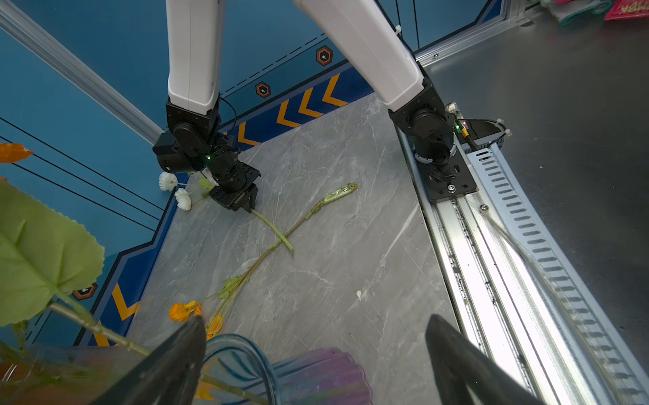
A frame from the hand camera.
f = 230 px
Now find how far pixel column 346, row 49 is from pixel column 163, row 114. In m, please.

approx. 0.705 m

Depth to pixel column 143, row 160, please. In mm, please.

approx. 734 mm

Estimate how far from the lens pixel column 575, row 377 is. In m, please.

approx. 0.226 m

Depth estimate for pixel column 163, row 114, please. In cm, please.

approx. 72.9 cm

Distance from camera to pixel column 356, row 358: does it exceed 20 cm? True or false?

true

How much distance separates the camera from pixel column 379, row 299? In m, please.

approx. 0.339 m

